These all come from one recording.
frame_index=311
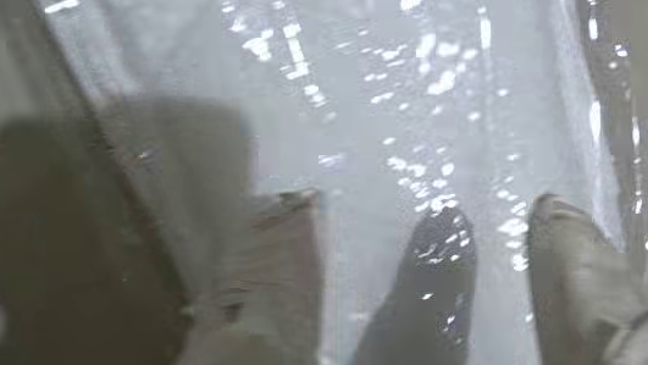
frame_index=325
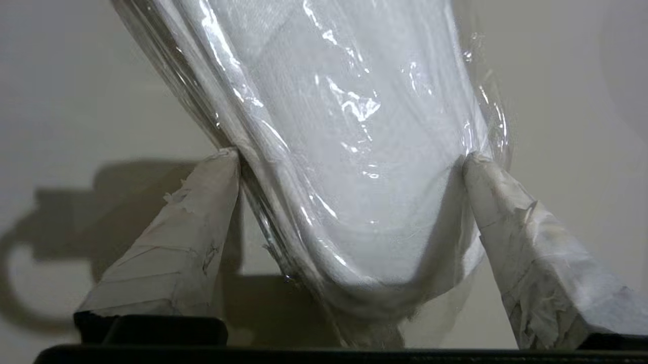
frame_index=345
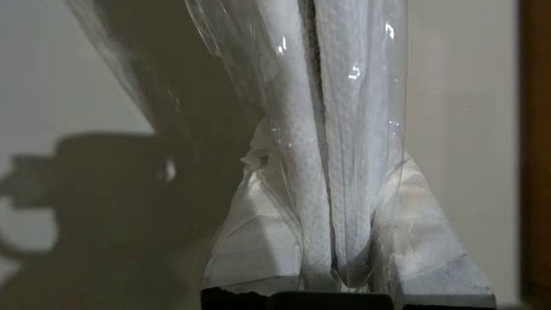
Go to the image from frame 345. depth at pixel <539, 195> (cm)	24.4
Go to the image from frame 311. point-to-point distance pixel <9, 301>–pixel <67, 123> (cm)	4.1
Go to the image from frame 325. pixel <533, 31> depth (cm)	17.2
